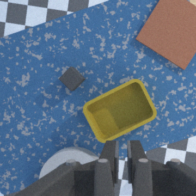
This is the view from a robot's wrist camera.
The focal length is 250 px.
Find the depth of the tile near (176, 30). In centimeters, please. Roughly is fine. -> about 40 cm
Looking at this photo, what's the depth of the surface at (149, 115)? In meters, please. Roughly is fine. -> about 0.41 m
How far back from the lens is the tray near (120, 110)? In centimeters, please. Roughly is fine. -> about 43 cm
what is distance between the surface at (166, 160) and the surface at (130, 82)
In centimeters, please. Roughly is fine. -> about 16 cm
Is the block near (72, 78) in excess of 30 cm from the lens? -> yes
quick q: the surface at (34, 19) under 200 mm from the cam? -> no
